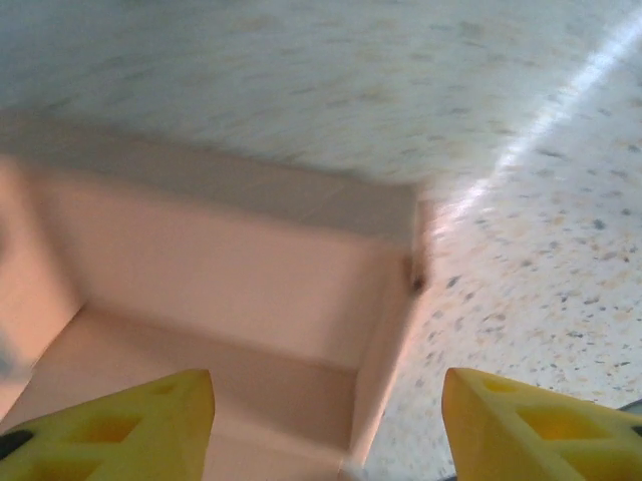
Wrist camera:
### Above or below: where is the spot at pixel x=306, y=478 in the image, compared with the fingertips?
In the image, the spot at pixel x=306, y=478 is below the fingertips.

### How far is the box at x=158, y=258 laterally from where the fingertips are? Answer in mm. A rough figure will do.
72 millimetres to the left, roughly.

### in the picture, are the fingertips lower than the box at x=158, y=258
Yes.

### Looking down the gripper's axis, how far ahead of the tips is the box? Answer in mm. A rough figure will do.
79 millimetres in the pointing direction.

